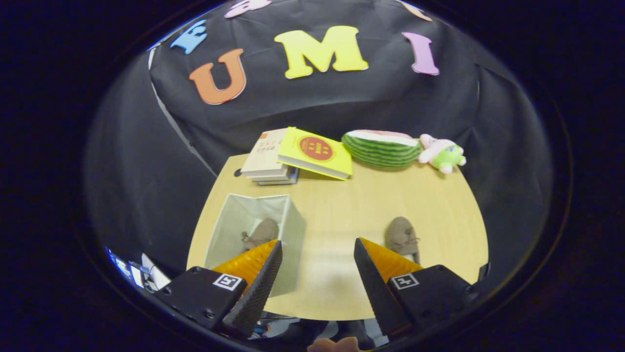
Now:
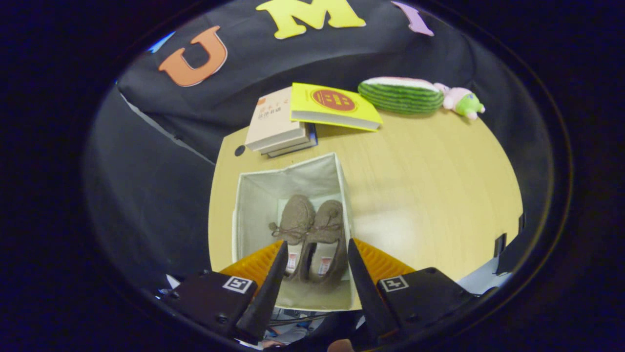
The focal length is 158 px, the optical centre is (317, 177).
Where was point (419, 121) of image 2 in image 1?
[389, 174]
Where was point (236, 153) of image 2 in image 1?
[235, 174]
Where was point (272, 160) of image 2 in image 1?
[258, 187]
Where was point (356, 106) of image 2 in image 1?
[332, 156]
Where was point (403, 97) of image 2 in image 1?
[373, 151]
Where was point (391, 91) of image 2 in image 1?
[364, 145]
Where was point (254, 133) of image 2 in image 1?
[249, 163]
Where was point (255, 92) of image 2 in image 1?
[262, 124]
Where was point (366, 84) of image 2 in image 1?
[348, 135]
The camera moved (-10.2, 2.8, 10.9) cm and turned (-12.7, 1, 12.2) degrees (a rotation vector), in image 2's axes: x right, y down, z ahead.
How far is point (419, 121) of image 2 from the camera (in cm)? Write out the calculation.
Match in image 1: (389, 174)
Lens distortion: too large to triangulate
Depth by eye ≈ 43.3 cm
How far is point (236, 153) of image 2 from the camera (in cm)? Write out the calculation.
Match in image 1: (235, 174)
Lens distortion: too large to triangulate
Depth by eye ≈ 58.7 cm
